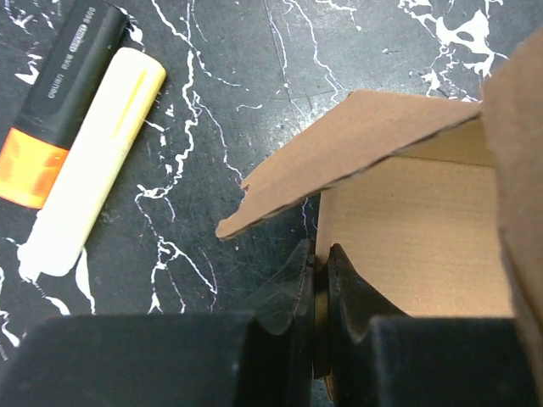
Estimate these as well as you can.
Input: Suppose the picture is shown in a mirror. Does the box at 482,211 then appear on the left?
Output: Yes.
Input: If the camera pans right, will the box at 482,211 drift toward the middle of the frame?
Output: Yes.
